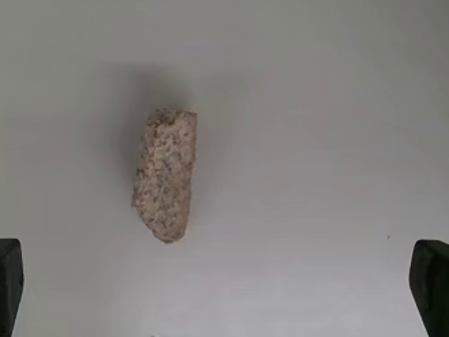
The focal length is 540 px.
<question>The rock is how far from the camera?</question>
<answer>24.4 cm</answer>
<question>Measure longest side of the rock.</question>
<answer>6.0 cm</answer>
